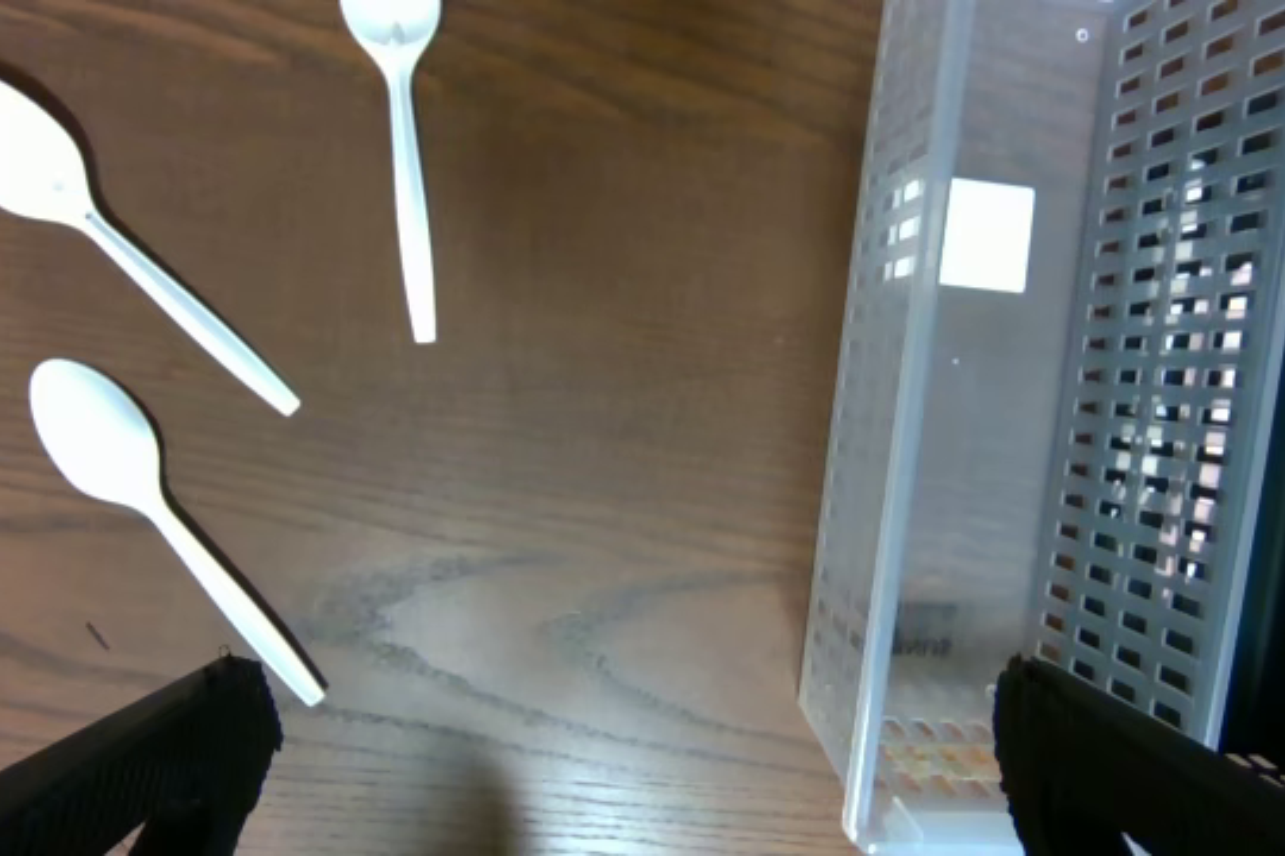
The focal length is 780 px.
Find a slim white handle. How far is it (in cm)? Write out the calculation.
Location: (177, 300)
Edge pixels: (87, 220), (294, 409)
Span in the image = √((294 − 87)² + (409 − 220)²) = 280 px
Actual span ≈ 10.3 cm
Depth = focal length × actual span / span in the image = 780 × 10.3 / 280 = 28.7 cm
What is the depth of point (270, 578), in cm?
30.9
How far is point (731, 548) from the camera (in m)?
0.331
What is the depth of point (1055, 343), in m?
0.340
